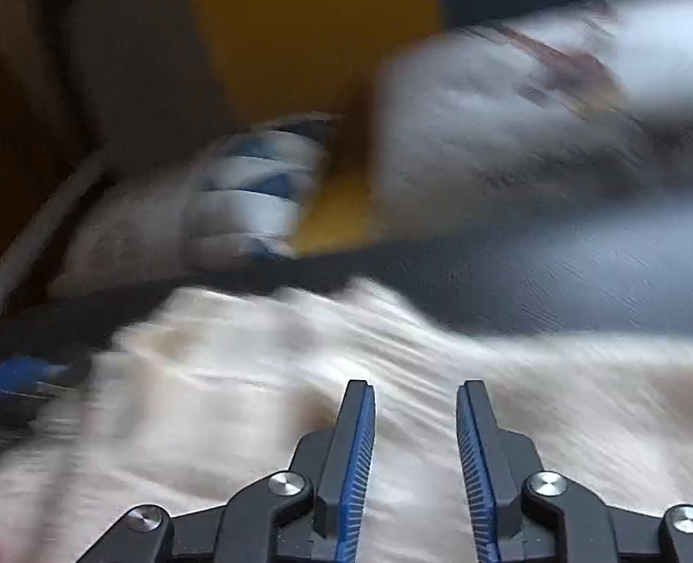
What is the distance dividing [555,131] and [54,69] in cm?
129.6

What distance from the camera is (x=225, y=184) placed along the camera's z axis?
2.060 feet

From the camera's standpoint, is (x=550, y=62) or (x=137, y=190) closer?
(x=550, y=62)

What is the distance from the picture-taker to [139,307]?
1.083 feet

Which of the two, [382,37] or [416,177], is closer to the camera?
[416,177]

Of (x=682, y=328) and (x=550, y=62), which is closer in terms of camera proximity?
(x=682, y=328)

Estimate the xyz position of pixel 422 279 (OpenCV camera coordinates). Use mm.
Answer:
(36, -1, 222)

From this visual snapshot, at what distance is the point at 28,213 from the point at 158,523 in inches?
59.38

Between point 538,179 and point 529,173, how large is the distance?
1.1 centimetres

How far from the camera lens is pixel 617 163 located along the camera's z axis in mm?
395

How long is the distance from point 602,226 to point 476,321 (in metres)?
0.078

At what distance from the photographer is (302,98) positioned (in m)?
0.746

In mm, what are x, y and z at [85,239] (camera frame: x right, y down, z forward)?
(-488, -74, 779)

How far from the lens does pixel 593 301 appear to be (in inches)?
6.66

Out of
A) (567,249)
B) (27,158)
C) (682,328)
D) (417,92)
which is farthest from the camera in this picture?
(27,158)

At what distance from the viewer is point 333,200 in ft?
2.010

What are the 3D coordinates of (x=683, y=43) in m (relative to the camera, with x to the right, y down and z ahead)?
(0.358, -0.262, 0.368)

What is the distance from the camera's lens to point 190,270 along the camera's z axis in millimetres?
605

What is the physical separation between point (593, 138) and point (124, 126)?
0.919 meters

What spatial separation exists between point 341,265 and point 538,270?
0.109 metres

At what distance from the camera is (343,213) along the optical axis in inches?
22.90

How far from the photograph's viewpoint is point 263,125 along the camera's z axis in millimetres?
792

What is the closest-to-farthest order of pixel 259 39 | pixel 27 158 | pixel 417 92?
pixel 417 92
pixel 259 39
pixel 27 158
